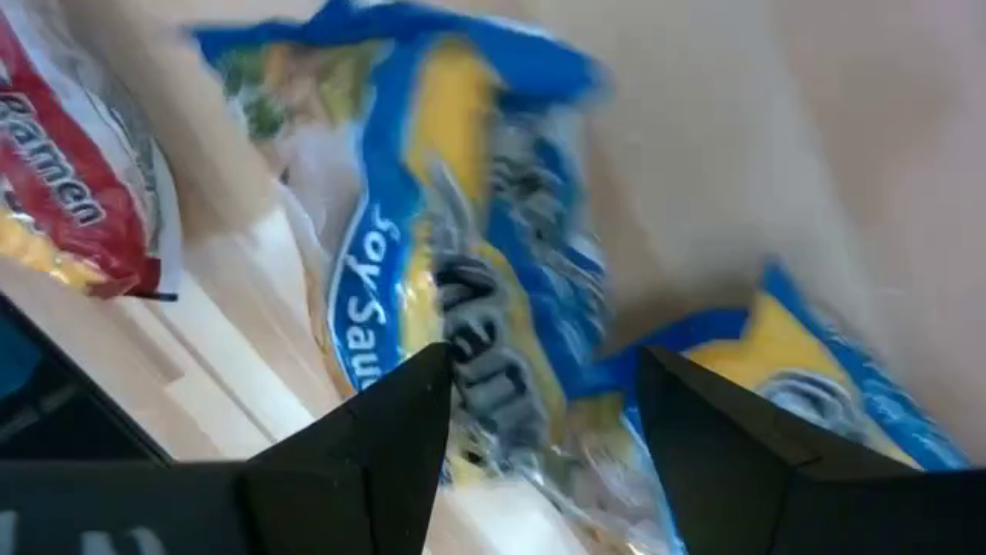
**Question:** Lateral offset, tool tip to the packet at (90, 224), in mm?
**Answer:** Lining my fingers up with the packet at (90, 224) takes a sideways move of 123 millimeters to the left.

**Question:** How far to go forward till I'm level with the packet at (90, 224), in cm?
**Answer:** The fingertips would draw even with the packet at (90, 224) after a forward move of 3.6 centimeters.

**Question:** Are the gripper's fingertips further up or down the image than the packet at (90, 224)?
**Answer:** The gripper's fingertips are further down in the image.

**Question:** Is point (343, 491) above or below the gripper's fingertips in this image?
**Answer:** Point (343, 491) appears below the gripper's fingertips in the image.

